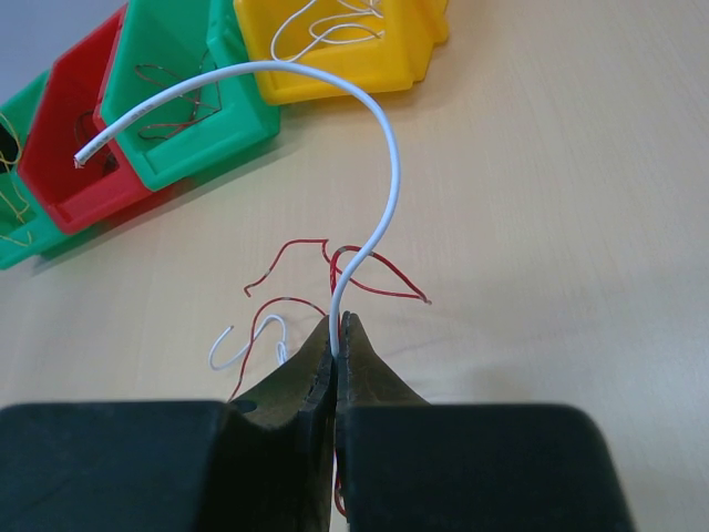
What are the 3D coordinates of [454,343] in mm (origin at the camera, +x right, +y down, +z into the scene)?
(46, 35, 207)

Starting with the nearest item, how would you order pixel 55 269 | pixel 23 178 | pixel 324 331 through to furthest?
pixel 324 331
pixel 23 178
pixel 55 269

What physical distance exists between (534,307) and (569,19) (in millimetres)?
168

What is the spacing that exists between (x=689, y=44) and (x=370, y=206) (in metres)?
0.17

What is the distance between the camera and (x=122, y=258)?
390 mm

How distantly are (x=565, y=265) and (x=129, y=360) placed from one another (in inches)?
12.11

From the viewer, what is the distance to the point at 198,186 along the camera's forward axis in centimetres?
36.9

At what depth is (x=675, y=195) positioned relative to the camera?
0.18 meters

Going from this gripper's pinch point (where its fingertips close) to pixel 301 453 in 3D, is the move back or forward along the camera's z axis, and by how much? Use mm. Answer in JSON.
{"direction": "back", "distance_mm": 100}

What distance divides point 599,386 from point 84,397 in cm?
35.9

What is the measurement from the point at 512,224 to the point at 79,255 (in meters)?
0.42

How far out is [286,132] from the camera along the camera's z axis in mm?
335

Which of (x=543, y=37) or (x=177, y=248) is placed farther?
(x=177, y=248)

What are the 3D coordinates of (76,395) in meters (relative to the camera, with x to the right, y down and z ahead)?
(-0.225, 0.101, 0.348)

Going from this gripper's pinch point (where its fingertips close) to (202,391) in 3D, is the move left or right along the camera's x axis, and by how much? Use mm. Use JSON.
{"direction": "left", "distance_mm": 94}

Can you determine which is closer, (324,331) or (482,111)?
(324,331)

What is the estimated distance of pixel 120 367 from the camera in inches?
13.11

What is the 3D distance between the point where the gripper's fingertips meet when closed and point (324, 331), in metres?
0.02

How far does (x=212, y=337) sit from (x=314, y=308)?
83 millimetres

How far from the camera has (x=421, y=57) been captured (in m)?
0.26

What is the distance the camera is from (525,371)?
0.19m

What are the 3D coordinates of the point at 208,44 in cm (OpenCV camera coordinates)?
(-9.6, -14.6, 28.2)

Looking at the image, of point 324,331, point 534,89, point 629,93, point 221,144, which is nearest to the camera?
point 324,331

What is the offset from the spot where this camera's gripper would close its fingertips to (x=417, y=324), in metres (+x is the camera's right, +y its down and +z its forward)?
(0.036, 0.009, 0.072)

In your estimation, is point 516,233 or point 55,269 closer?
point 516,233

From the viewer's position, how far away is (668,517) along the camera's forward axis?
5.79 inches

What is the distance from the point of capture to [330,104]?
320mm
